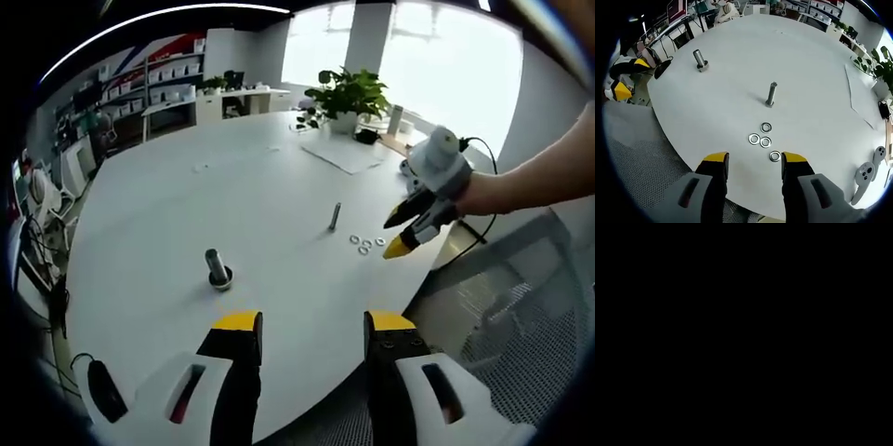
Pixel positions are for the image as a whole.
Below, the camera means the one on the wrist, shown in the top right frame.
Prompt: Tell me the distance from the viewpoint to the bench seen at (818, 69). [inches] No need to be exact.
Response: 9 inches

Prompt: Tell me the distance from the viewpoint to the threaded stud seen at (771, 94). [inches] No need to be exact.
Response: 6 inches

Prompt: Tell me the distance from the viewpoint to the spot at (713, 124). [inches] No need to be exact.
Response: 7 inches

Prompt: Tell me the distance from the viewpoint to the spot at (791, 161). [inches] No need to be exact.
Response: 3 inches

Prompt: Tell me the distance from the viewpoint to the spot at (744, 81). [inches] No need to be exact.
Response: 8 inches

